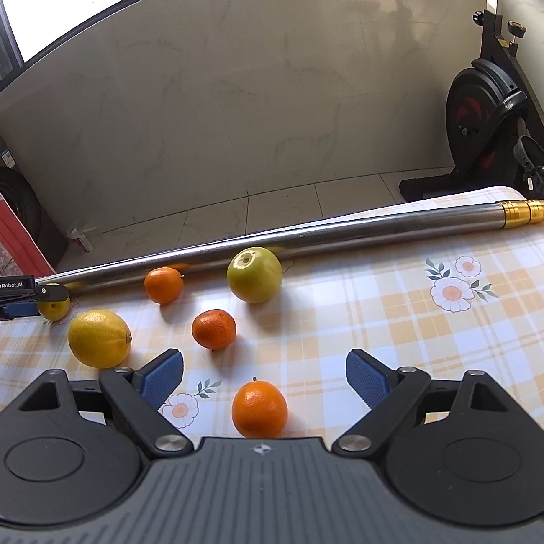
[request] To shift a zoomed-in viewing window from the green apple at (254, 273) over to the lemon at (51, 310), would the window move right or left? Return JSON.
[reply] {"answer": "left"}
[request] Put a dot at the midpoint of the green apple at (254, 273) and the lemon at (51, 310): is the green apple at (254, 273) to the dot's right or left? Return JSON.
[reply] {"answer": "right"}
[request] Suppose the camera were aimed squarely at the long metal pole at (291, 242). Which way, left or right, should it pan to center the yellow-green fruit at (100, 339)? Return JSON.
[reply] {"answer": "left"}
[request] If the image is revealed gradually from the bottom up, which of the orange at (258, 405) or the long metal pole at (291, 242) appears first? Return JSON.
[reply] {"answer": "the orange"}
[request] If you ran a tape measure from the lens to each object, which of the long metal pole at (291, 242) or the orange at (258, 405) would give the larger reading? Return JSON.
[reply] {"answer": "the long metal pole"}
